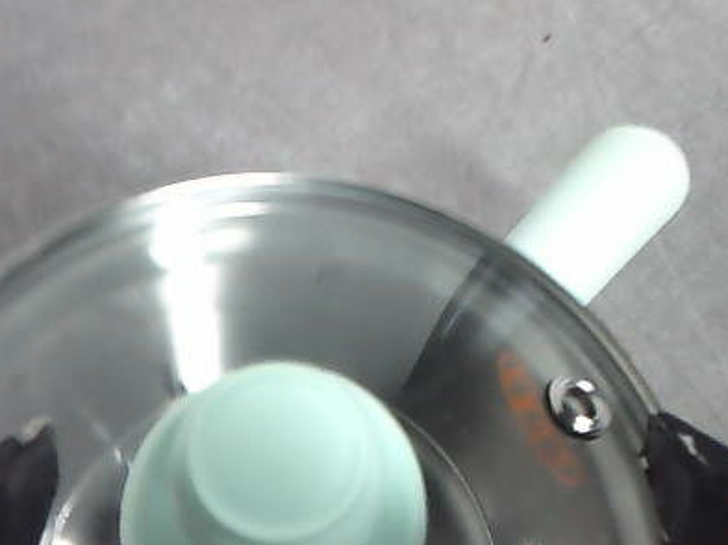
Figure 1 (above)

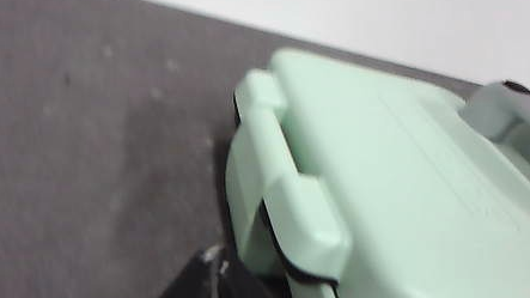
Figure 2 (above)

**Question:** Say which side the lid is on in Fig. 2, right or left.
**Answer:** right

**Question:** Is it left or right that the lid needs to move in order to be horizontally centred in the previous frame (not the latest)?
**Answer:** left

